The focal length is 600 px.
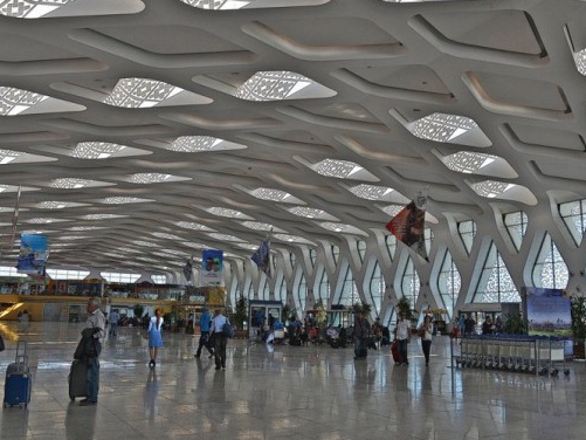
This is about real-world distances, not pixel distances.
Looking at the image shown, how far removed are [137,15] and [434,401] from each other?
9.65 meters

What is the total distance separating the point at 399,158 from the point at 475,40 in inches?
454

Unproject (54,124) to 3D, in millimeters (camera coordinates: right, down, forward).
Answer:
(-8583, -3443, 21998)

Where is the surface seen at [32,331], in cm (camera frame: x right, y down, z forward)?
(-1553, 665, 3675)

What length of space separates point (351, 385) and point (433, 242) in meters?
29.4

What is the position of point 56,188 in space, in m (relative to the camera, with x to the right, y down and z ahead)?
(-13.80, -1.83, 35.80)

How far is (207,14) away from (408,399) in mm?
8681

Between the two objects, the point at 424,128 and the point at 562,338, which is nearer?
the point at 562,338

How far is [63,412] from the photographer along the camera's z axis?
791 cm

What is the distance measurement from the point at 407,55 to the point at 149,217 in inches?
1405

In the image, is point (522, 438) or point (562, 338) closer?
point (522, 438)

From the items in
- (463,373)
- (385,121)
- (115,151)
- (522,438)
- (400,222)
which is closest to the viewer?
(522,438)

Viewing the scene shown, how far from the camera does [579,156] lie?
2249cm

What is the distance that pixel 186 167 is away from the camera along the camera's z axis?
30.0m

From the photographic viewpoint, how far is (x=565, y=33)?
13.2m

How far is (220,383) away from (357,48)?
913 cm

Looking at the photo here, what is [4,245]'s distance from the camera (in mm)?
67539

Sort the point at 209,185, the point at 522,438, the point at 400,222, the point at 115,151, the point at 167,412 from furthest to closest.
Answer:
the point at 209,185 → the point at 115,151 → the point at 400,222 → the point at 167,412 → the point at 522,438

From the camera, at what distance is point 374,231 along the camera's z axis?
4338cm

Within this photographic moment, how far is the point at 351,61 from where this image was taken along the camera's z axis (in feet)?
50.8

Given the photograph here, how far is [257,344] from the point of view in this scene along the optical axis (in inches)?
1102

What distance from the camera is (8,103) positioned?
20811mm
